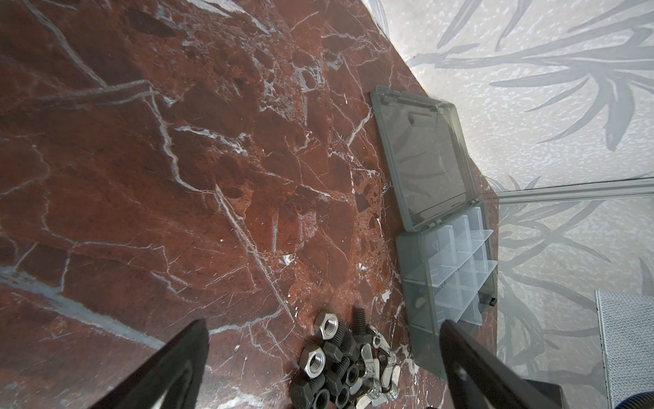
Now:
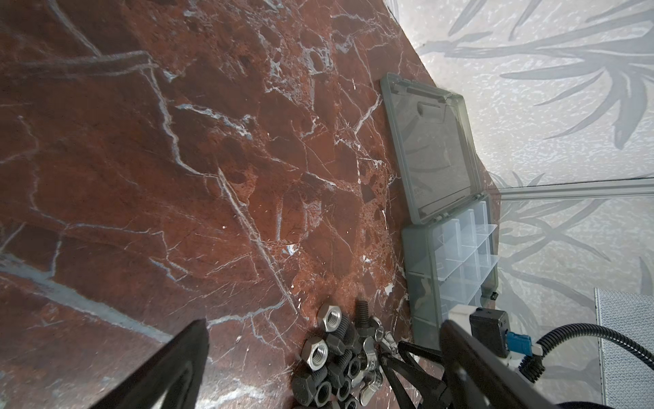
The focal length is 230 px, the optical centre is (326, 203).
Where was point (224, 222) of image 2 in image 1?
[222, 235]
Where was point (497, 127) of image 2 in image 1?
[491, 133]
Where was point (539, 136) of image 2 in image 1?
[532, 141]
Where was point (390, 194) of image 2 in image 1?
[385, 202]
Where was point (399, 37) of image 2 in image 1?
[389, 51]
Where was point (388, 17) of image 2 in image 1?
[377, 34]
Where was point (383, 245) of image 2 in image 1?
[379, 252]
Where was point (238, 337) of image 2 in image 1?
[237, 346]
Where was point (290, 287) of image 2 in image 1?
[287, 297]
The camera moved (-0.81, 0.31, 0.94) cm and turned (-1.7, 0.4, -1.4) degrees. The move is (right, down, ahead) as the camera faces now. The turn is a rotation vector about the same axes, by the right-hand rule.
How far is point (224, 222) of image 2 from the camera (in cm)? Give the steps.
Match in image 1: (222, 235)
Lens distortion: small
Without the rotation = (222, 235) rotated by (1.7, -0.4, 1.4) degrees = (220, 226)
Parallax in x = 220 − 224 = -4 px, too small to triangulate
Depth ≈ 17.9 cm
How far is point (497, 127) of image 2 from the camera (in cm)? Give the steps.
Match in image 1: (491, 133)
Lens distortion: small
Without the rotation = (491, 133) rotated by (1.7, -0.4, 1.4) degrees = (492, 130)
Parallax in x = 492 − 497 = -5 px, too small to triangulate
Depth ≈ 56.0 cm
